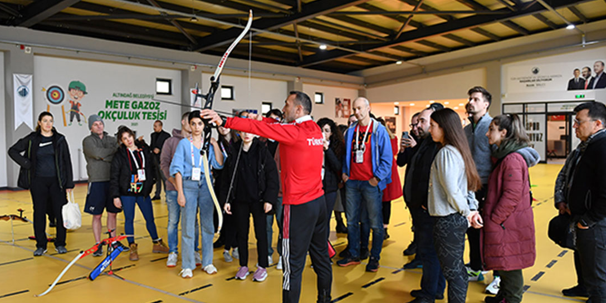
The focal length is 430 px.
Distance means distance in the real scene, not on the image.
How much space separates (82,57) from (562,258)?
11.8 meters

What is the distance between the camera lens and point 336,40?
1501 centimetres

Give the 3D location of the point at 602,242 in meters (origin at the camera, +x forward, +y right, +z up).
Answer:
(2.53, 1.75, -0.53)

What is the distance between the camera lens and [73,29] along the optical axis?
1176cm

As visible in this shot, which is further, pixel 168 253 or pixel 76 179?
pixel 76 179

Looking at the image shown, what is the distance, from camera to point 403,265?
4284 millimetres

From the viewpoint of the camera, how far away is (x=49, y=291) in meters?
3.60

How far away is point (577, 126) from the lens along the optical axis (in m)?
2.72

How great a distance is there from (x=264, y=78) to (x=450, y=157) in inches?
579

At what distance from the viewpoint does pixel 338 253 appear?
478 centimetres

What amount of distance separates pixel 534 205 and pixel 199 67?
35.6 ft

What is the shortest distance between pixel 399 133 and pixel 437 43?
7.85 metres

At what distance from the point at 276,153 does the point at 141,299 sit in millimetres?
1731

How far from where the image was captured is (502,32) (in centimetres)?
1522

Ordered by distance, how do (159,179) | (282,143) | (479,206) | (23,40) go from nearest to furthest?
(282,143)
(479,206)
(159,179)
(23,40)

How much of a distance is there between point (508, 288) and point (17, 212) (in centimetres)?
775

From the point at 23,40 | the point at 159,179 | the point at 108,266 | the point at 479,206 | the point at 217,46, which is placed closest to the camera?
the point at 479,206

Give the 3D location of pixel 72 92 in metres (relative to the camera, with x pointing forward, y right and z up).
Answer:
(11.66, -6.35, 1.63)

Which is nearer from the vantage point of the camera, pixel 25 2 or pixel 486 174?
pixel 486 174

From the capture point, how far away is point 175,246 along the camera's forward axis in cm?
438

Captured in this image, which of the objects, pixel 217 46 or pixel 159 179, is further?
pixel 217 46

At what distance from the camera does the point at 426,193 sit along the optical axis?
3132 mm

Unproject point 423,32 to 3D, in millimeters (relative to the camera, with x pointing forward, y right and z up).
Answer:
(13666, 3816, 3784)
